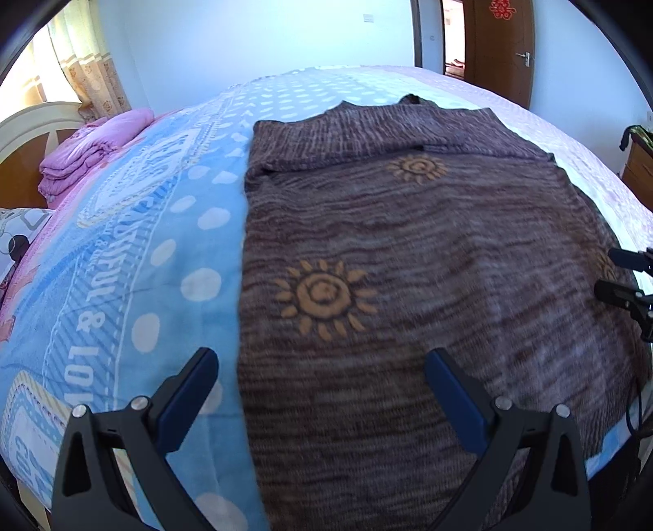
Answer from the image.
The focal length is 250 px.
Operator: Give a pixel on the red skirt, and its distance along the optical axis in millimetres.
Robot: I don't see the red skirt anywhere in the frame.
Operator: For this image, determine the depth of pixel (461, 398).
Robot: about 69 millimeters
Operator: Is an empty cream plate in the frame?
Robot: no
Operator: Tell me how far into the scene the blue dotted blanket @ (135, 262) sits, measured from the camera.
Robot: about 181 millimeters
